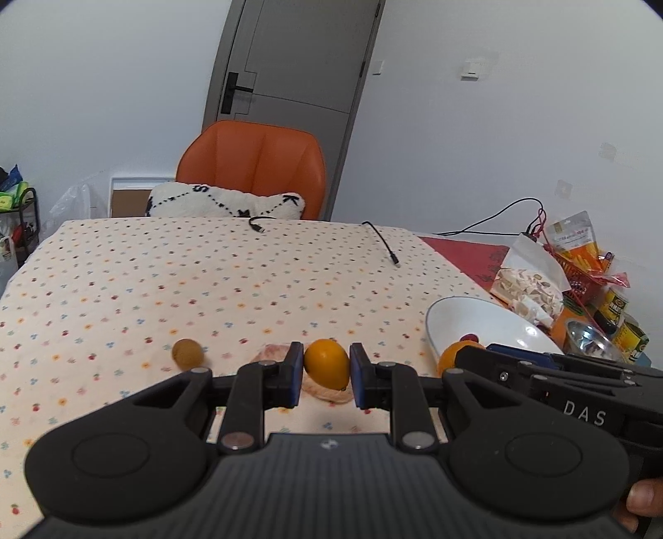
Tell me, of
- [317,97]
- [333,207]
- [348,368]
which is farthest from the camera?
[333,207]

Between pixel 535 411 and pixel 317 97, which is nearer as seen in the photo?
pixel 535 411

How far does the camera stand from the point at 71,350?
194 mm

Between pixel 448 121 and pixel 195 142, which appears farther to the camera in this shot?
pixel 448 121

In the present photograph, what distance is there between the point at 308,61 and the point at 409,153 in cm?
81.2

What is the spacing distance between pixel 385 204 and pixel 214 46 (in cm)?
126.6

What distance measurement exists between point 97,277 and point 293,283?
0.248m

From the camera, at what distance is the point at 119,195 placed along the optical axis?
1.312 metres

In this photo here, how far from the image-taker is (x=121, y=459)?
1.75 inches

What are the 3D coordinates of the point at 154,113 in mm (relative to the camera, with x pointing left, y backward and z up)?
(912, -1261, 857)

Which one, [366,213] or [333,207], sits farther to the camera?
[333,207]

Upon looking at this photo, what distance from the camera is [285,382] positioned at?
102mm

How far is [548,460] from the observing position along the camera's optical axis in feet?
0.142

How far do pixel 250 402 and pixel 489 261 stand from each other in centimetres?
74.3

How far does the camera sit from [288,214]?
2.878 feet

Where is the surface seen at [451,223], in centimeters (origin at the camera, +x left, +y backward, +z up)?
(-49.5, -116.0, 21.4)

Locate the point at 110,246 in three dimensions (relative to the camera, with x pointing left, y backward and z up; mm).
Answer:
(308, -355, 43)

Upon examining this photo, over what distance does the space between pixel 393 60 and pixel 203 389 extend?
182.8 centimetres

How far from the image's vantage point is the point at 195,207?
79.7 cm

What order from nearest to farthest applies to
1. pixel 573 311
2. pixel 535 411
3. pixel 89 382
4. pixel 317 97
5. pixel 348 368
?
pixel 535 411 → pixel 348 368 → pixel 89 382 → pixel 573 311 → pixel 317 97

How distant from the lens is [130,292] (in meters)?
0.286

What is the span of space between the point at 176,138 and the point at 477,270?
1559 millimetres

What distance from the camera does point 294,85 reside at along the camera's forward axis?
4.915ft
